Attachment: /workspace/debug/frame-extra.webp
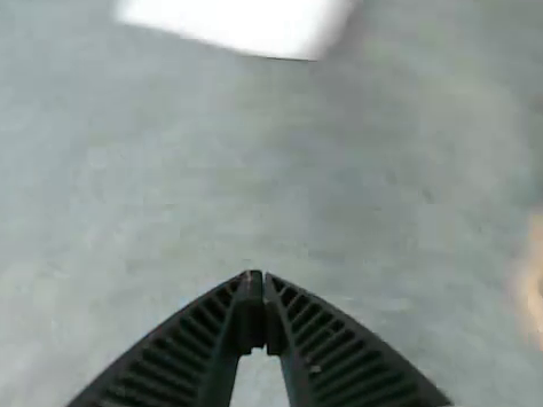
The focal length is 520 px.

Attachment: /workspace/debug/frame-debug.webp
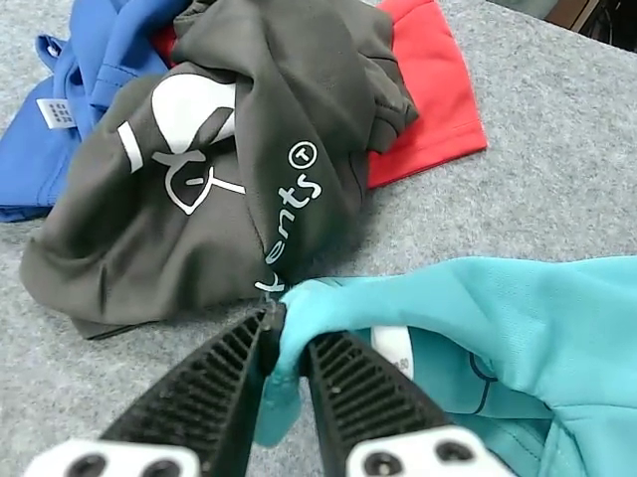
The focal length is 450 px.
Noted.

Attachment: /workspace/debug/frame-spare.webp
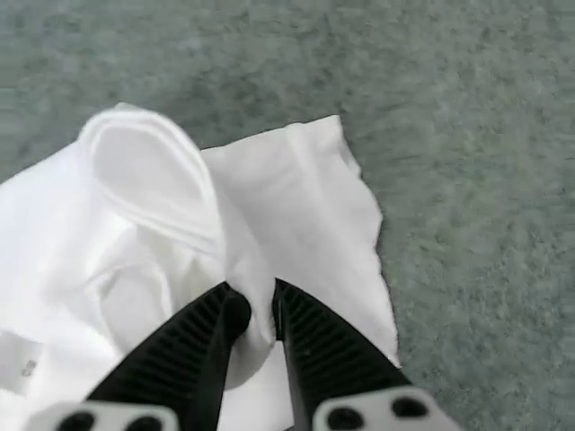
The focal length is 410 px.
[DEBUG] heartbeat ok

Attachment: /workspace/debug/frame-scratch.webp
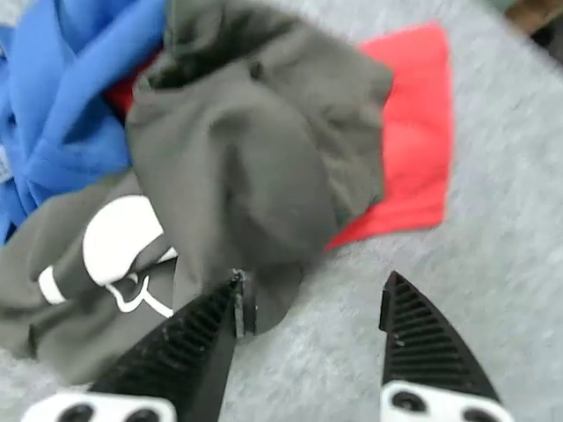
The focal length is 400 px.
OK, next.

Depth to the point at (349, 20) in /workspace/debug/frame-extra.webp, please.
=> 338 mm
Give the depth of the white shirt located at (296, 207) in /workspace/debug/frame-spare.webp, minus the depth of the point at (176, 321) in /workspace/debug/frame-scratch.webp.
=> 90 mm
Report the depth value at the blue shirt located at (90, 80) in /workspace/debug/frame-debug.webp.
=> 208 mm
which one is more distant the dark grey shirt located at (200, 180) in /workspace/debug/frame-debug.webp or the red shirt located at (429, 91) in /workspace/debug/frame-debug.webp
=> The red shirt
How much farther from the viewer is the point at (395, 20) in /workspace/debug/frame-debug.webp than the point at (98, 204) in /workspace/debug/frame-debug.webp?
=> 100 mm
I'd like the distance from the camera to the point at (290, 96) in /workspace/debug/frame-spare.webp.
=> 209 mm
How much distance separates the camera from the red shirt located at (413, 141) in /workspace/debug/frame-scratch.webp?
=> 224 mm
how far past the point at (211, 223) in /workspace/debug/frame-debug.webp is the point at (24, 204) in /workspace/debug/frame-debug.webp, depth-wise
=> 29 mm
